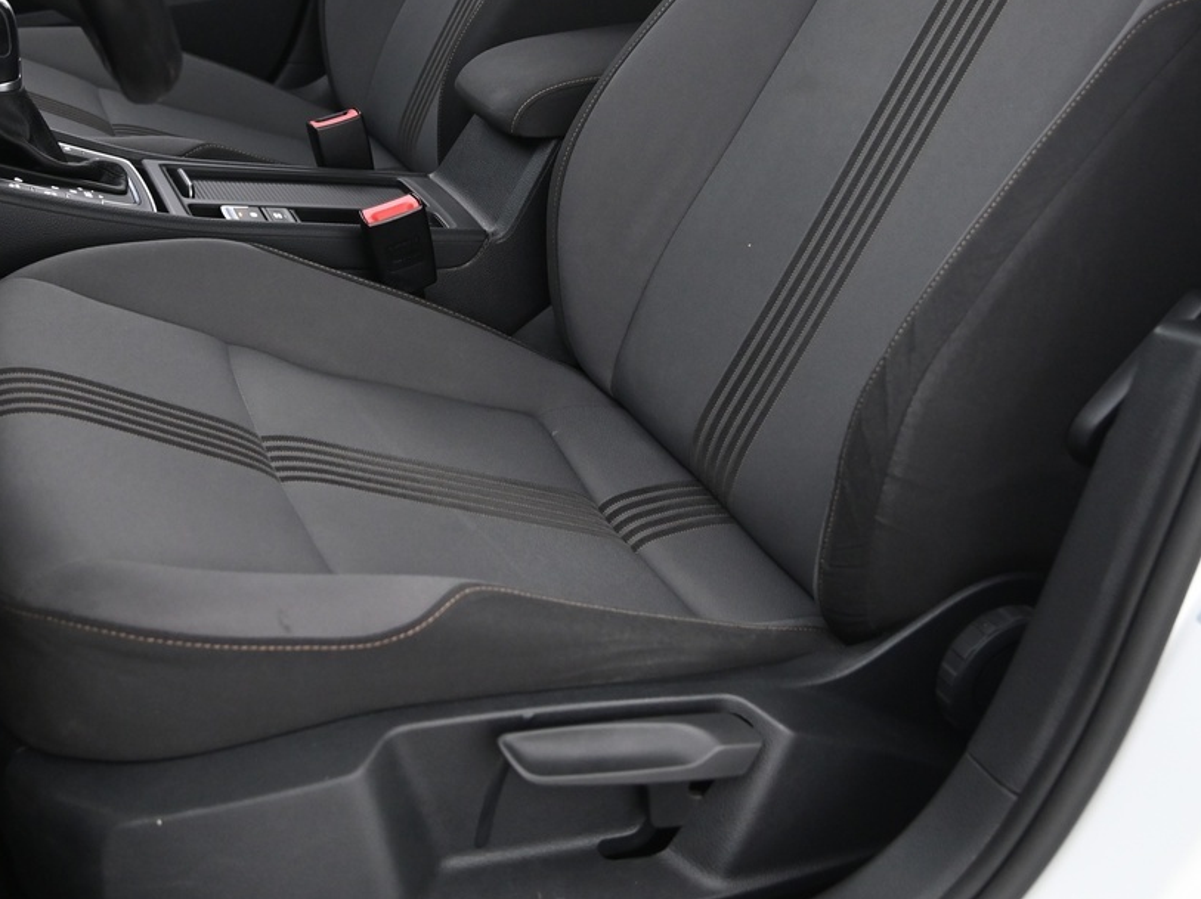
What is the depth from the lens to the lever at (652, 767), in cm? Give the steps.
Edges: (508, 767), (764, 744)
Physical span across the line of sight ≈ 14.2 cm
Span in the image = √((764 - 508)² + (767 - 744)²) = 257 px
Focal length ≈ 1600 px
Distance from the camera = focal length × physical span / span in the image = 1600 × 14.2 / 257 = 88.4 cm
